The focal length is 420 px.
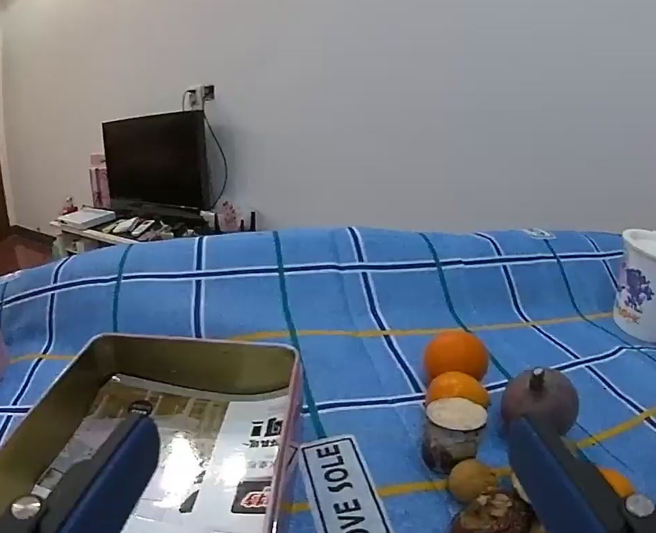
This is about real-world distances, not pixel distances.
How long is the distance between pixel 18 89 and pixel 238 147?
267.0 cm

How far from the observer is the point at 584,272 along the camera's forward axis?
423 millimetres

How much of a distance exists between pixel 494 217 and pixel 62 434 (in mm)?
1332

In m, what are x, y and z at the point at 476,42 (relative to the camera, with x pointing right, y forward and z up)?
(0.466, 1.147, 0.724)

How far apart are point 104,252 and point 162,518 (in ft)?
0.971

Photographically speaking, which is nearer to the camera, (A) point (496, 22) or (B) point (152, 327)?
(B) point (152, 327)

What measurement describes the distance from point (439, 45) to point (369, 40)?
0.824 feet

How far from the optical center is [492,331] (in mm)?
359

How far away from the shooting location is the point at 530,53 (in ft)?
3.530

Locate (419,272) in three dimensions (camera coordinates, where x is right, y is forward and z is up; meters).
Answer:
(0.089, 0.403, -0.005)

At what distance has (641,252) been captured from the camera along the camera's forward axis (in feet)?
1.066

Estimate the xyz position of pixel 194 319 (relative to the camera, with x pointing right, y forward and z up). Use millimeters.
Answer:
(-112, 336, -43)

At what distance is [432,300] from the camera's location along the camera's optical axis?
15.30 inches

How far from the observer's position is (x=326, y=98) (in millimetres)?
1462

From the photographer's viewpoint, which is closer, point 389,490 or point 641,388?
point 389,490

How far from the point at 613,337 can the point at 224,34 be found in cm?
179.2

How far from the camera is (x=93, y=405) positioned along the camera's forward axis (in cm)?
25.2

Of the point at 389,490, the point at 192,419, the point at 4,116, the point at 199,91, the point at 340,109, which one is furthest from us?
the point at 4,116

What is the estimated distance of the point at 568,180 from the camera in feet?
3.743

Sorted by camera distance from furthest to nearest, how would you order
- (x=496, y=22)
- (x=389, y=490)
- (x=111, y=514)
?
1. (x=496, y=22)
2. (x=389, y=490)
3. (x=111, y=514)

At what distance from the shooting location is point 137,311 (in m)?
0.340

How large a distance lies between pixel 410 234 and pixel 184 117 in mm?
1514

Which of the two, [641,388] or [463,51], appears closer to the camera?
[641,388]
